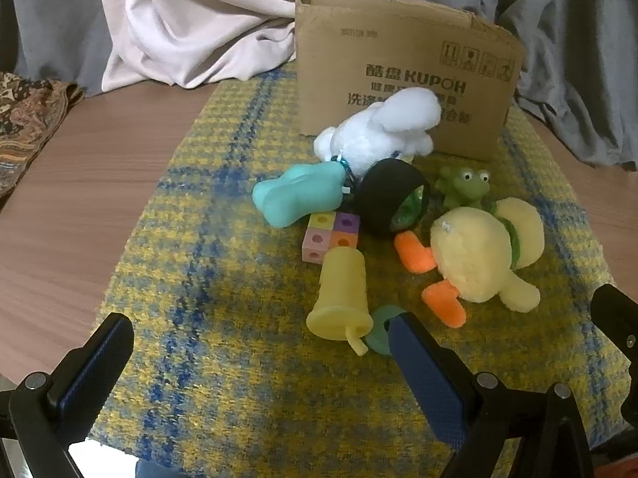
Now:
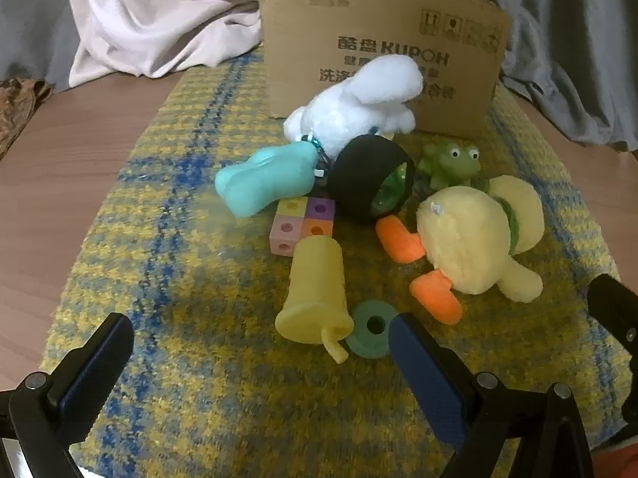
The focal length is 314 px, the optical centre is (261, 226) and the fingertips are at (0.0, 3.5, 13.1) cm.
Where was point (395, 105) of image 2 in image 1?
[415, 133]
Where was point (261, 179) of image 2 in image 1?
[295, 194]
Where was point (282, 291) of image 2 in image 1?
[311, 294]
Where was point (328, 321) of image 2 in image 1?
[352, 321]
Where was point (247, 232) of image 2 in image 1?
[280, 241]
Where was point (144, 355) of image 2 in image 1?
[186, 347]
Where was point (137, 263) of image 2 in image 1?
[180, 265]
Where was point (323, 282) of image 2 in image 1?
[348, 287]
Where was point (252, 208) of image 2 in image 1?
[286, 220]
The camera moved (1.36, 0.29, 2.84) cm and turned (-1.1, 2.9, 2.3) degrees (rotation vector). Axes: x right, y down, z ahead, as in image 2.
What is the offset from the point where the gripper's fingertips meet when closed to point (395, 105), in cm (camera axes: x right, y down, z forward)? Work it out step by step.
In image 1: (415, 133)
Lens distortion: too large to triangulate
Estimated depth ~ 22.1 cm
Right of the camera ~ 10.7 cm
Down from the camera ~ -9.7 cm
From the fingertips = (right, down, depth) - fingertips = (10.7, -9.7, 22.1) - (0.0, 3.5, 13.1) = (10.7, -13.2, 9.0) cm
Is that point where the fingertips would close? no
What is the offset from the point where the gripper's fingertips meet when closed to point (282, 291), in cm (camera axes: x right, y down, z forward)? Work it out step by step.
In image 1: (311, 294)
Lens distortion: too large to triangulate
Estimated depth ~ 19.4 cm
Right of the camera = (x - centre x) * depth / focal length = (282 - 261) * 19.4 / 314 = 1.3 cm
Down from the camera = (y - centre y) * depth / focal length = (291 - 226) * 19.4 / 314 = 4.0 cm
From the fingertips = (right, down, depth) - fingertips = (1.3, 4.0, 19.4) - (0.0, 3.5, 13.1) = (1.3, 0.5, 6.3) cm
Is that point where the fingertips would close? no
